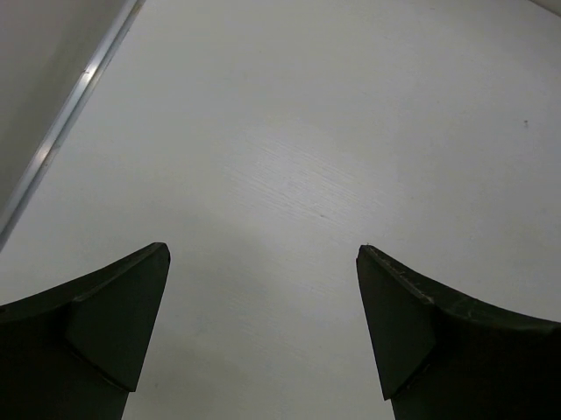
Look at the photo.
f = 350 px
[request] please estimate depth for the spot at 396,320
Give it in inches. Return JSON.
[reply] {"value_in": 4.0}
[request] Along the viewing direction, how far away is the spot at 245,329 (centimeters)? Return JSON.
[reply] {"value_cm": 38.3}
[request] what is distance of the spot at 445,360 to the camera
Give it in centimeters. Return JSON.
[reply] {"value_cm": 7.3}
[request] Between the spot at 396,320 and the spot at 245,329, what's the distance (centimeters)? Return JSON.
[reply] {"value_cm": 30.5}
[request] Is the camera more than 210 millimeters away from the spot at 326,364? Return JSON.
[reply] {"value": true}
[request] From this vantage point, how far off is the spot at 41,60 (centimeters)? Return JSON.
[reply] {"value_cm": 38.8}
